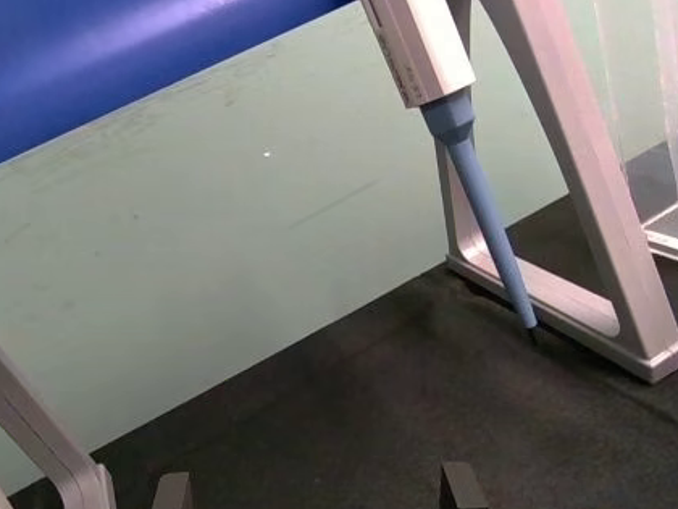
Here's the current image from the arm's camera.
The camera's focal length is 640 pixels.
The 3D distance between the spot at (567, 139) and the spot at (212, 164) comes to 47.3 centimetres.
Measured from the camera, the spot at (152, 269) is 69.5 centimetres away.
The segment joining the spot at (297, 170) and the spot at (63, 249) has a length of 27.0 centimetres.
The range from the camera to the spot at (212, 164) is 68.4 centimetres.
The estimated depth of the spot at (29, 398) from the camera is 31.4 centimetres.
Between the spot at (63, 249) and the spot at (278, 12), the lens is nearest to the spot at (278, 12).
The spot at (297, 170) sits 72.7 centimetres from the camera.
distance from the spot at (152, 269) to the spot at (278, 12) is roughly 50.0 centimetres
